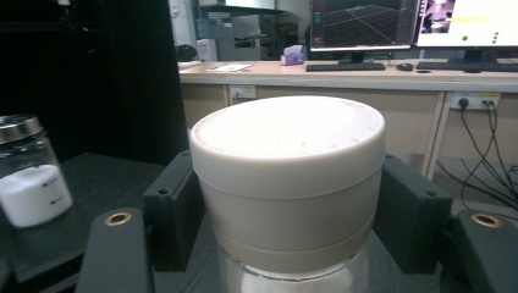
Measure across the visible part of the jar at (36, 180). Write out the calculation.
Physical size ≈ 10.4 cm
Endpoints: (36, 116), (36, 225)
Apparent size = 225 - 116 = 109 px
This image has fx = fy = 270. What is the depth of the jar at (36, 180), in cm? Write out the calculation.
Distance from the camera = focal length × physical size / apparent size = 270 × 10.4 / 109 = 25.8 cm
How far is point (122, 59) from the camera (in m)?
1.390
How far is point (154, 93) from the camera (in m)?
1.532
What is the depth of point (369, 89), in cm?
134.2
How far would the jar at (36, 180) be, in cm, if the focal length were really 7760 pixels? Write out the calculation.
Distance from the camera = focal length × physical size / apparent size = 7760 × 10.4 / 109 = 740.4 cm
